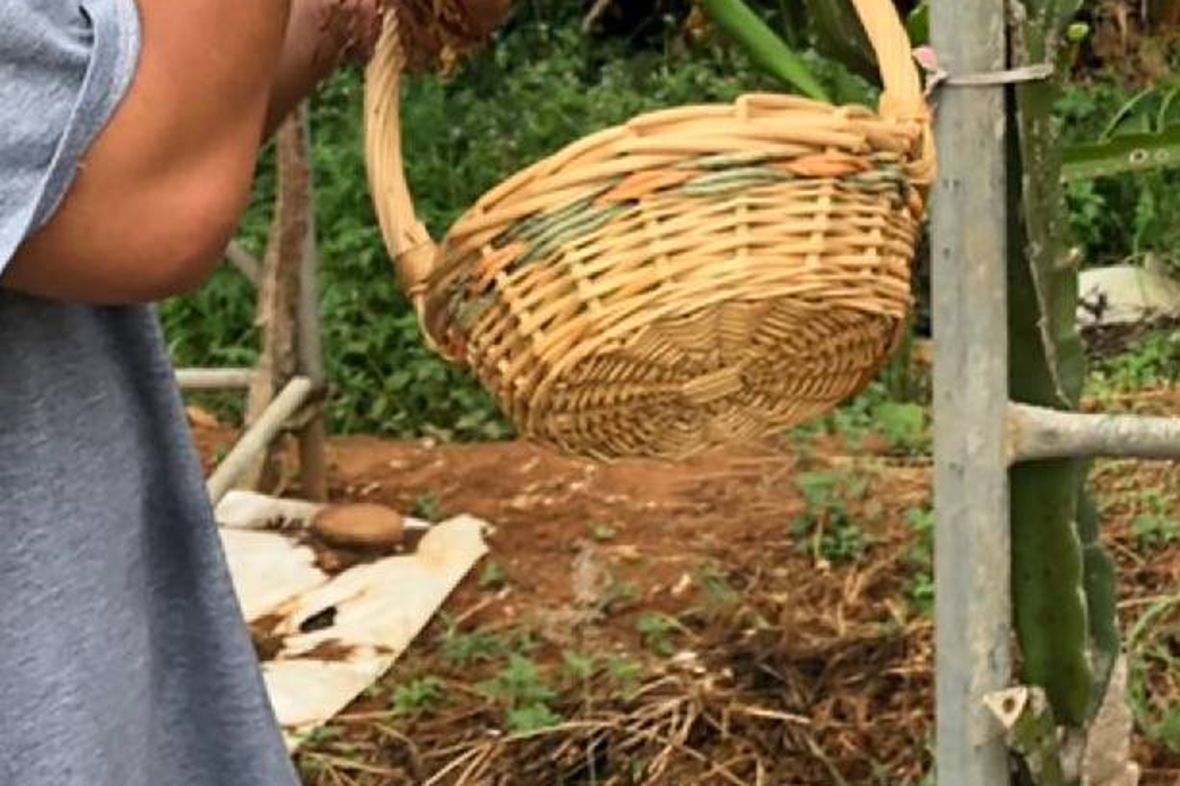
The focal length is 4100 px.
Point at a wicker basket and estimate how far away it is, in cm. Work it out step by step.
Location: (680, 235)
Opposite edges: (464, 366), (915, 76)
Apparent span = sqrt((915 - 464)^2 + (366 - 76)^2) = 536 px
Real span: about 22.1 cm
Depth = focal length * real span / apparent span = 4100 * 22.1 / 536 = 169.0 cm
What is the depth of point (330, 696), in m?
3.254
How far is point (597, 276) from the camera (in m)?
1.670
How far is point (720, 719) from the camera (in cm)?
320.0
